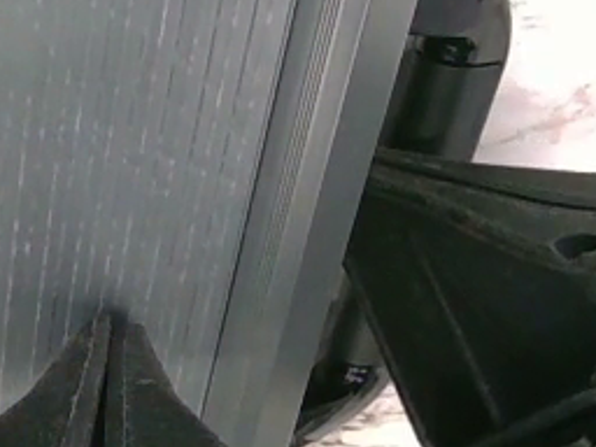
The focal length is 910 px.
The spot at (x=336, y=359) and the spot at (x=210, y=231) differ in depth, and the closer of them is the spot at (x=210, y=231).
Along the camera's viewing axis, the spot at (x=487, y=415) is 20.3cm out.
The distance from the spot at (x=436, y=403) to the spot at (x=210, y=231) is 9.3cm.
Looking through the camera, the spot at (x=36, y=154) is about 12.9cm away.
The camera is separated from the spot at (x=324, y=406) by 26.1cm.
